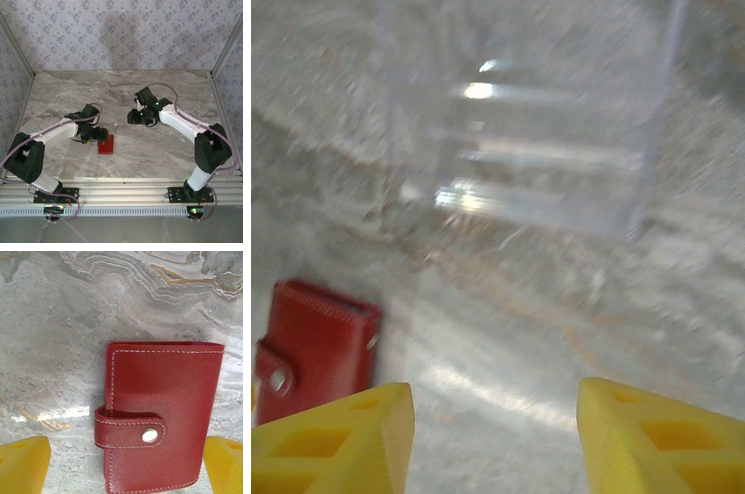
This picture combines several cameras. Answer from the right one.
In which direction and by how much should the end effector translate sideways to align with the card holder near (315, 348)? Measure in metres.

Close to 0.102m left.

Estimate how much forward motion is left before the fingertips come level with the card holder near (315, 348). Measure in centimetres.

About 11.4cm, forward only.

